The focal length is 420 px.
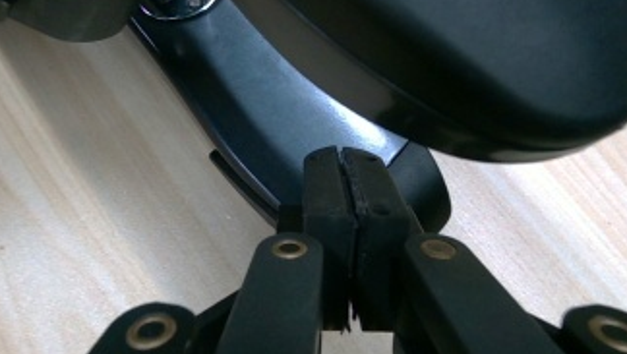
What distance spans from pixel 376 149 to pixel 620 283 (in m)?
0.090

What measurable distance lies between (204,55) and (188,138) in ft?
0.086

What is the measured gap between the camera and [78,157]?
125mm

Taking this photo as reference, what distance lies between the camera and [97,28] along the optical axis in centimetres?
7.5

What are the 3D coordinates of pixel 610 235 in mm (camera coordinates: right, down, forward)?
(97, 19, 139)

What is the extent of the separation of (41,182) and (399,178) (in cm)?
10.4

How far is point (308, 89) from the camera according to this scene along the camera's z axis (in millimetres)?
122

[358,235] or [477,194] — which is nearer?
[358,235]

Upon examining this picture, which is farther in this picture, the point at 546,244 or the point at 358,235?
the point at 546,244

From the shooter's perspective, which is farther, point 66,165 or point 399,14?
point 66,165

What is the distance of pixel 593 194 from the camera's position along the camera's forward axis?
0.467ft

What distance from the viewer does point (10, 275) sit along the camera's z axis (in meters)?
0.114

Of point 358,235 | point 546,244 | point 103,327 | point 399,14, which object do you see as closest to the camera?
point 399,14

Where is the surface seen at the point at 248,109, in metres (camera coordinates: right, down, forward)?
(-0.018, -0.019, 0.118)

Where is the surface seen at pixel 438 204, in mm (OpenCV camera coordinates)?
(35, 8, 120)

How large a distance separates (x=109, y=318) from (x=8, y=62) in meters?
0.087

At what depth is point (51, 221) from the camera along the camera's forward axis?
0.119 metres

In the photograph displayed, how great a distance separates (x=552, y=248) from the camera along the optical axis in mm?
135

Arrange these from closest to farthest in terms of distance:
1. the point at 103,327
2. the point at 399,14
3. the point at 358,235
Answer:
the point at 399,14 → the point at 358,235 → the point at 103,327

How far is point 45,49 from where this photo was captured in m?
0.132

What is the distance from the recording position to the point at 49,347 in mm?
111

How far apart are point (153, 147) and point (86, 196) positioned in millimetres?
24
